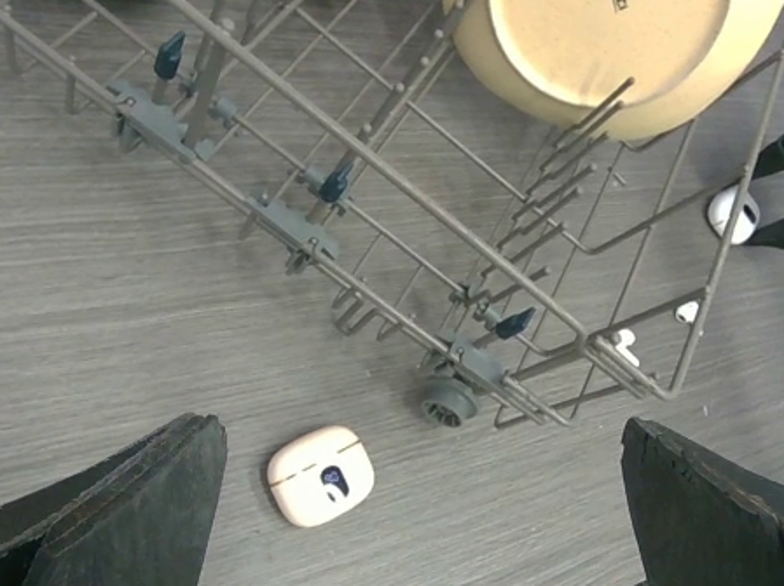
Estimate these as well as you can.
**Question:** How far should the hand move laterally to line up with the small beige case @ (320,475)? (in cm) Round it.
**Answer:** It comes to 6cm to the left.

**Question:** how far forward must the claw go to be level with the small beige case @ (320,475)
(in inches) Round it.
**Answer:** 4in.

